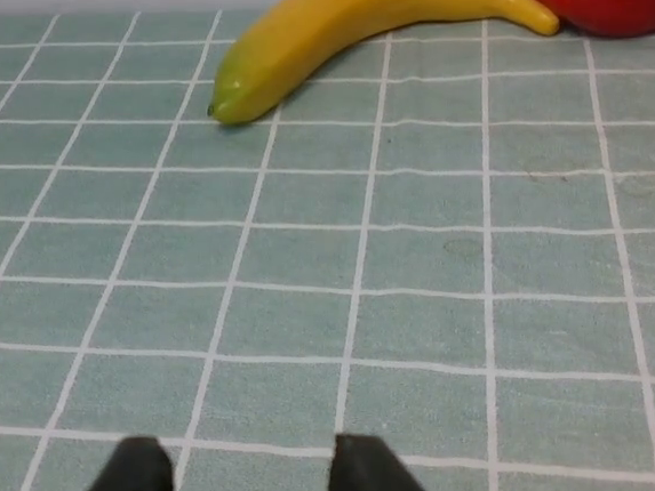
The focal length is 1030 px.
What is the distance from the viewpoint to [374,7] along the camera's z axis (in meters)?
0.513

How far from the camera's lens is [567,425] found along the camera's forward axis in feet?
1.065

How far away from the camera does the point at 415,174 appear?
0.433 metres

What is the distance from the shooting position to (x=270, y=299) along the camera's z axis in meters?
0.374

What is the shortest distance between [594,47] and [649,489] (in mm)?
264

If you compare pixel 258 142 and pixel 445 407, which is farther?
pixel 258 142

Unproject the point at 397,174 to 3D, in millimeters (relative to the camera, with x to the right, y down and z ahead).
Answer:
(29, -30, 433)

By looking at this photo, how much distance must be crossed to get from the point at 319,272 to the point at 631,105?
17.4 centimetres

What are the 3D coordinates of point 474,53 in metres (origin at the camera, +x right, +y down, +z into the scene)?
(0.071, -0.093, 0.510)

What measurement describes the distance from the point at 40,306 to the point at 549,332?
181 mm

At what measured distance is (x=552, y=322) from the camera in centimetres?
36.0

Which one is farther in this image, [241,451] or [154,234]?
[154,234]

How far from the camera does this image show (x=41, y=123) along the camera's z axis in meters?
0.478

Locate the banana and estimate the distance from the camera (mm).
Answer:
(361, 22), 512 mm

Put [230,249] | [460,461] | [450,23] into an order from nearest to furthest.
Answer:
[460,461] < [230,249] < [450,23]

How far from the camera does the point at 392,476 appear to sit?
10.4 cm

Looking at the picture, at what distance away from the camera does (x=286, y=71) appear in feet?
1.553

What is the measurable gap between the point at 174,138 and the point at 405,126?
0.103 metres
